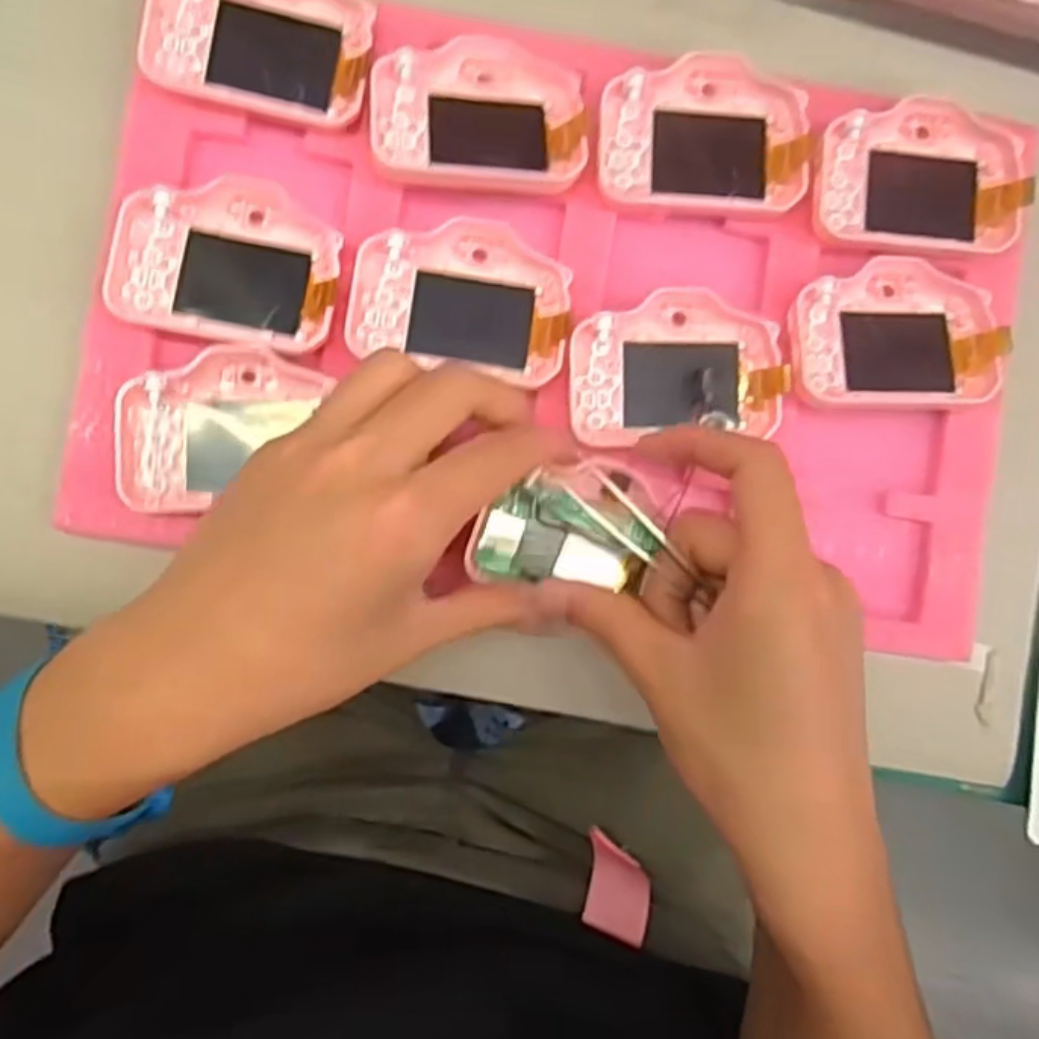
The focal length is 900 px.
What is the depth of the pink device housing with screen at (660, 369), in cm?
35.8
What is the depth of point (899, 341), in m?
0.357
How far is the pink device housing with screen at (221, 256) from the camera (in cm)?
34.6
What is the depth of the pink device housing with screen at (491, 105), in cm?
35.5
